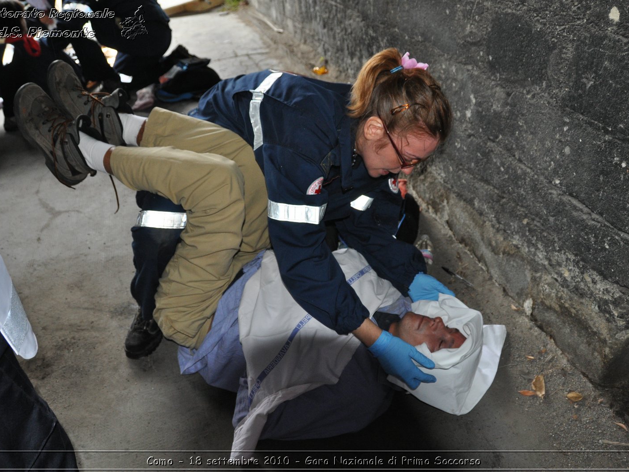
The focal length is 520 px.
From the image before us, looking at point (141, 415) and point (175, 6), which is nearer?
point (141, 415)

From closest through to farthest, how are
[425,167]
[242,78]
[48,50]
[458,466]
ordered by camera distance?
[458,466] → [242,78] → [425,167] → [48,50]

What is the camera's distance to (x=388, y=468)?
175 cm

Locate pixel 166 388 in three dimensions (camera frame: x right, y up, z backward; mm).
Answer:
(-596, -614, -2076)

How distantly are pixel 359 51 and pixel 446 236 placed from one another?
1.52 meters

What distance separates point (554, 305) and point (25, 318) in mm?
1855

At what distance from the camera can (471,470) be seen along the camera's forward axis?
176 cm

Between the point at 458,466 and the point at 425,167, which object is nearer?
the point at 458,466

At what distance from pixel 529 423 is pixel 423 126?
1148 millimetres

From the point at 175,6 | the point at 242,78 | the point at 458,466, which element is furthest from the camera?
the point at 175,6

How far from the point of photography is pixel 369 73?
1.66 meters

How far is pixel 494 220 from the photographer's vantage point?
2.34 m

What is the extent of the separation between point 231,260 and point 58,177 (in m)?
0.88

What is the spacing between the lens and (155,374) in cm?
214

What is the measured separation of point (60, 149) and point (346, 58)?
232 centimetres

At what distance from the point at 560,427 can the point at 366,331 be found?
78 centimetres

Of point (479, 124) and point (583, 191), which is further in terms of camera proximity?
point (479, 124)

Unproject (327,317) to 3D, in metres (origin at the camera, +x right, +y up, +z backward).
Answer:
(0.05, -0.28, -1.79)

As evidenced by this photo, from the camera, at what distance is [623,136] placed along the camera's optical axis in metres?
1.57

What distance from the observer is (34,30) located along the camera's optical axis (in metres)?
3.52

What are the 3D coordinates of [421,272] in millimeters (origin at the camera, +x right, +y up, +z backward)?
(473, -162, -2293)

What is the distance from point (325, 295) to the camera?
175 cm

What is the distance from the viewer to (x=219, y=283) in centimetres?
203
